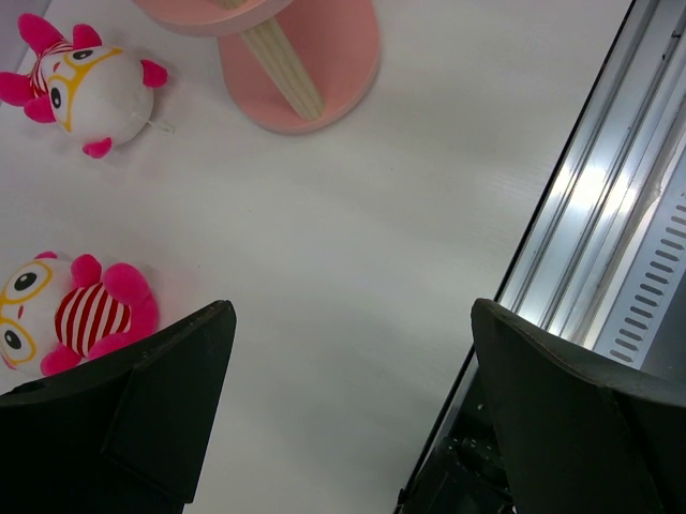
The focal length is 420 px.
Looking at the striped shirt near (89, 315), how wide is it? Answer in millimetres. 67 millimetres
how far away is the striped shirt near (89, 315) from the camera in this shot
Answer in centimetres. 42.4 centimetres
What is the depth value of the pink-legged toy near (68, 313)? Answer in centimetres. 42.4 centimetres
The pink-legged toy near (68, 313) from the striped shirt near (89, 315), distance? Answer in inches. 0.9 inches
